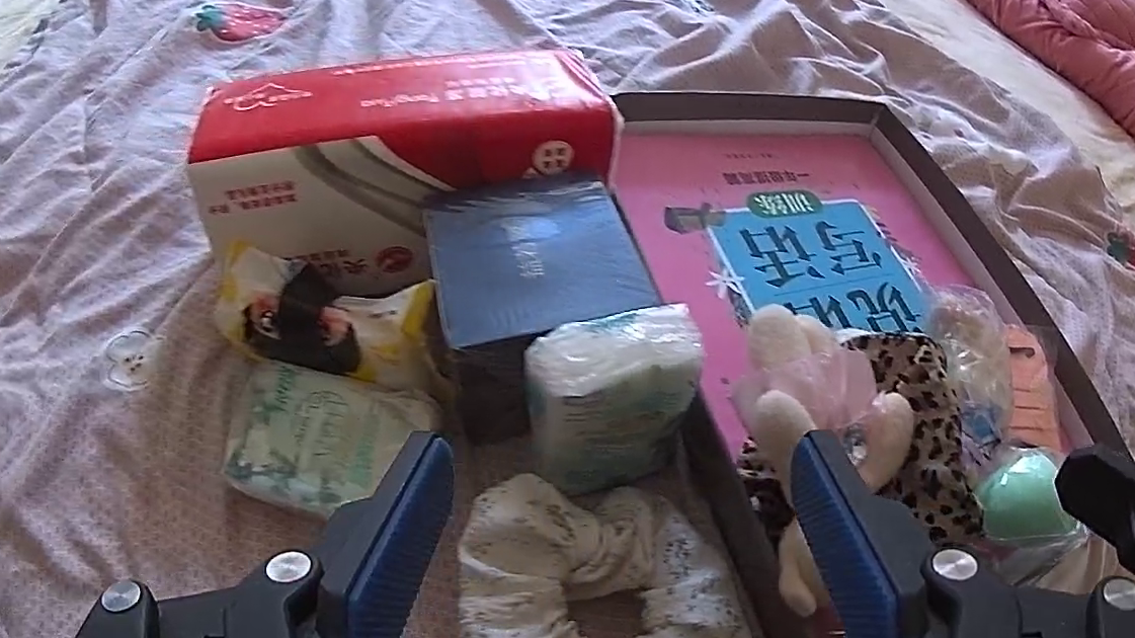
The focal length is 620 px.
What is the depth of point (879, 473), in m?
0.190
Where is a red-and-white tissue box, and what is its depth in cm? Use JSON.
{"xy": [391, 159], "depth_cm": 22.1}
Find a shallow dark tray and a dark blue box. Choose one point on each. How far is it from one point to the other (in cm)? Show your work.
Shallow dark tray: pixel (951, 208), depth ≈ 35.7 cm
Dark blue box: pixel (533, 270), depth ≈ 21.5 cm
Difference in the image plane ≈ 24.3 cm
Depth difference = 35.7 - 21.5 = 14.2 cm
Straight-line distance = √(difference in the image plane² + depth difference²) = √(24.3² + 14.2²) = 28.1 cm
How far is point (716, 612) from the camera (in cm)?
18.6
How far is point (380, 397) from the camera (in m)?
0.213
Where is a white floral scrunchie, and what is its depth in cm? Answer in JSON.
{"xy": [603, 615], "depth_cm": 19.9}
